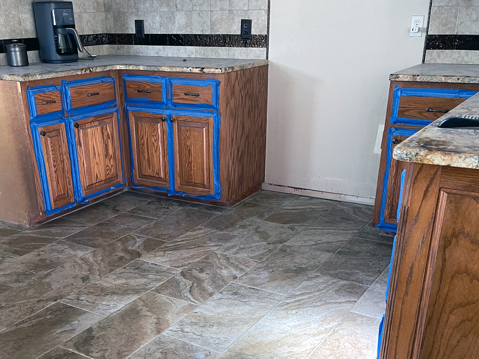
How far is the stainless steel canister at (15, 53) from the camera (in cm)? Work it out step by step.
Edge pixels: (16, 40), (16, 66)
Real size ≈ 15.9 cm
Size in the image = 66 - 40 = 26 px
Focal length ≈ 470 px
Distance = focal length * real size / size in the image = 470 * 15.9 / 26 = 287.4 cm
